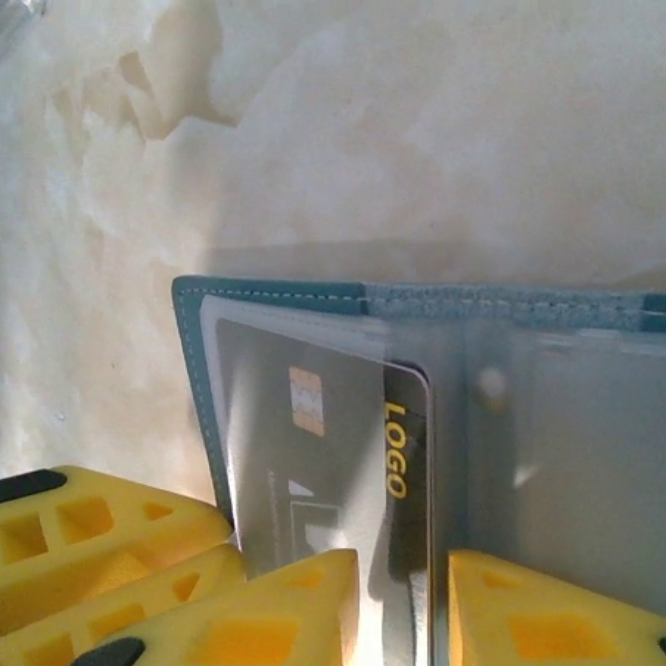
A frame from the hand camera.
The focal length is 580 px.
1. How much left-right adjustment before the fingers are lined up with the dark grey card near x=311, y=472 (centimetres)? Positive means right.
-1.6
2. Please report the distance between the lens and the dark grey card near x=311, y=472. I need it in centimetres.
10.0
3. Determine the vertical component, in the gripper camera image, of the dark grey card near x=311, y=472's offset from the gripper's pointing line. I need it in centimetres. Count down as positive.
-1.2
